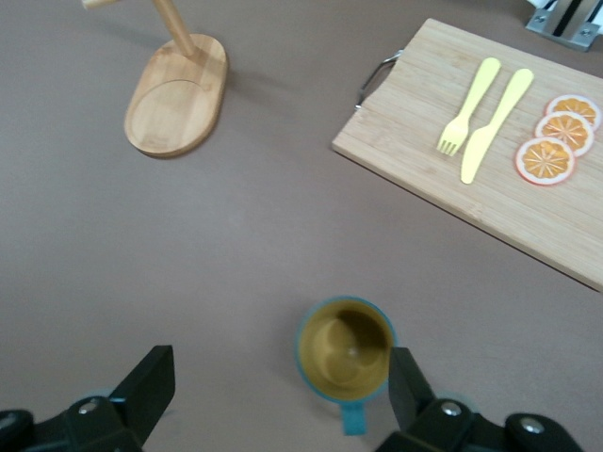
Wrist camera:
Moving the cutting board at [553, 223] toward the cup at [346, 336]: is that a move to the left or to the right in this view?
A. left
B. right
A. left
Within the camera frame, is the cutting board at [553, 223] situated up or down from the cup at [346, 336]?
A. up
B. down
A. up
